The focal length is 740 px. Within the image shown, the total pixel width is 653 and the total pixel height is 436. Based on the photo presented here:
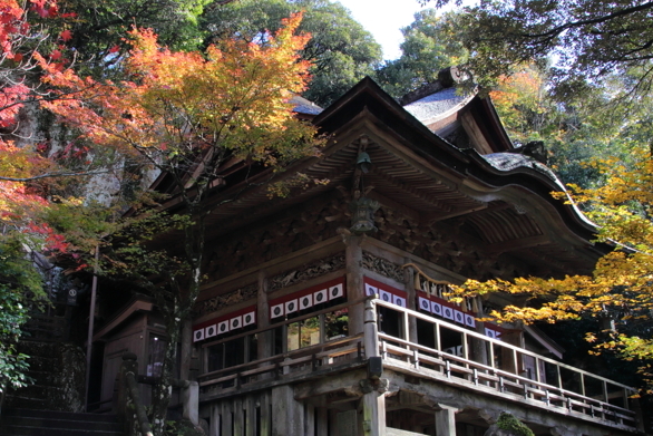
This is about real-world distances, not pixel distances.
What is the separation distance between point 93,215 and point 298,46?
181 inches

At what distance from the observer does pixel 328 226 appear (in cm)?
1280

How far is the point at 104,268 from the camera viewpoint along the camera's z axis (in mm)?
14083

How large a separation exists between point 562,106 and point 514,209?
195 cm

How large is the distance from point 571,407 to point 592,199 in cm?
612

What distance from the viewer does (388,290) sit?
12796 mm

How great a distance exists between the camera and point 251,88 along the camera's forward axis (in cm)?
1049

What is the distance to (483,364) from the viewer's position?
13.1 metres

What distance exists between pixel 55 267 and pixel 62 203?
20.1ft

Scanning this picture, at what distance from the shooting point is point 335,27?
1178 inches

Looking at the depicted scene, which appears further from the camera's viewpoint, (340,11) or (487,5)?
(340,11)

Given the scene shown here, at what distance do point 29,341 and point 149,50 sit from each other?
8.43m

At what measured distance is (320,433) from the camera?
1168 centimetres

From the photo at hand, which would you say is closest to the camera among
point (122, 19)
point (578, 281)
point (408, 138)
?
point (578, 281)

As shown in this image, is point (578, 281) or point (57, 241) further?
point (57, 241)

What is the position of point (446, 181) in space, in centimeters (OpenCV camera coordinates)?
(195, -60, 1239)

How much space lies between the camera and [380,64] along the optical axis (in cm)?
3163

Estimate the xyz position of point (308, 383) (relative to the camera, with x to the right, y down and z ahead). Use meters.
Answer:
(-0.29, 2.49, 11.15)

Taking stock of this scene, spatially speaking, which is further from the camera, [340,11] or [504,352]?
[340,11]

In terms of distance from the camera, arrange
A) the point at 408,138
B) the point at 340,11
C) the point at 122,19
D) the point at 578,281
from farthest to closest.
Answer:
the point at 340,11 > the point at 122,19 > the point at 408,138 > the point at 578,281

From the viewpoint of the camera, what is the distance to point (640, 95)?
43.3 ft

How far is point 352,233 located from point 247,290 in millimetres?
2701

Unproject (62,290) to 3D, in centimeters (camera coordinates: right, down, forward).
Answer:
(-695, 191, 1898)
